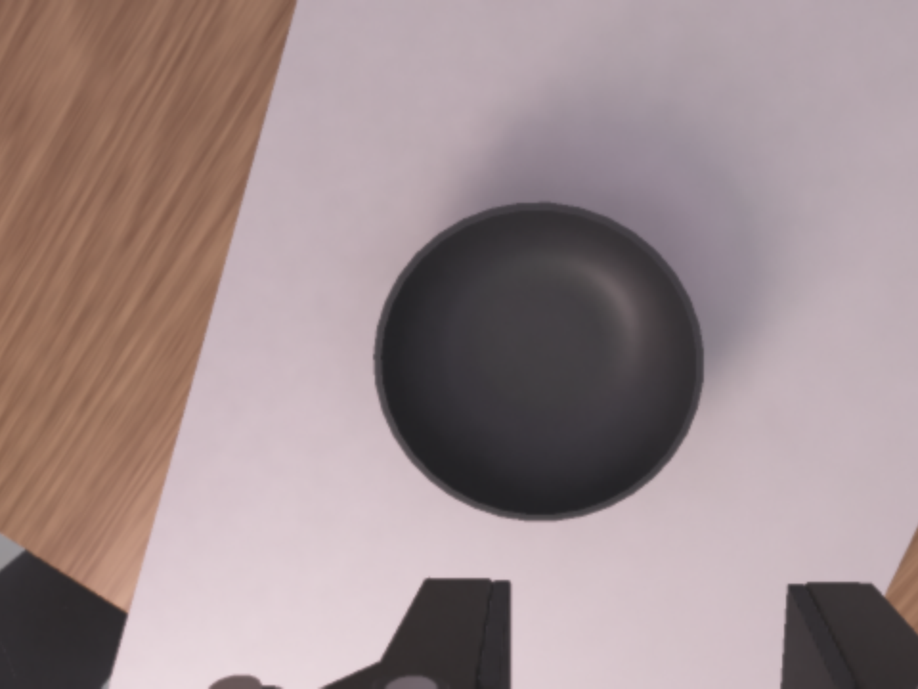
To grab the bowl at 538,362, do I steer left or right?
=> left
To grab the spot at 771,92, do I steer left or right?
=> right
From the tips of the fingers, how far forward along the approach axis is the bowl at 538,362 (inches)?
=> 12.0 in
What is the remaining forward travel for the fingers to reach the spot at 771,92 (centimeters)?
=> 30.5 cm
